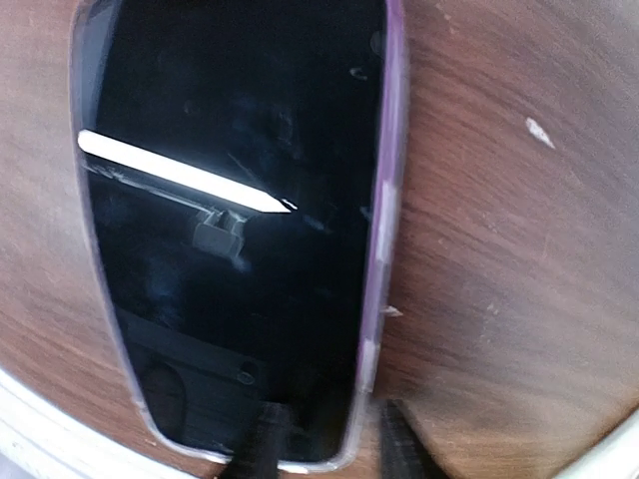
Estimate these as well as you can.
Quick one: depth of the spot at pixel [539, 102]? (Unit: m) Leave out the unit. 0.072
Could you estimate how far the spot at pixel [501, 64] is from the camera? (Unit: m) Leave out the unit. 0.070
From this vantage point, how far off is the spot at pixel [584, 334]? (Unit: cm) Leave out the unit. 9.5
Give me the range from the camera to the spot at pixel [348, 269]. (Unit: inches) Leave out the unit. 3.1
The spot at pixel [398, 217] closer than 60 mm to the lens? No
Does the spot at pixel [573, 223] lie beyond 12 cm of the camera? No
